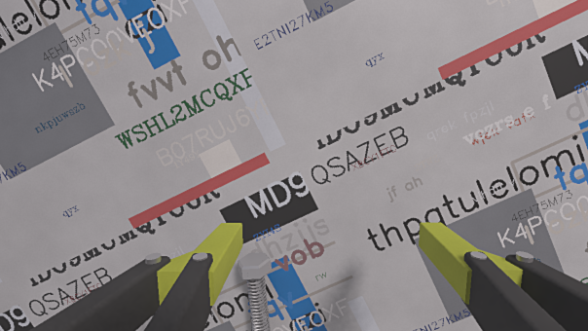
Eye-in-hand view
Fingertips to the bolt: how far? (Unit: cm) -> 9.0 centimetres
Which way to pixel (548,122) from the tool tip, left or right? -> right
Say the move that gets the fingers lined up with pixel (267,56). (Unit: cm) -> 3.5 centimetres to the left / 8.8 centimetres up
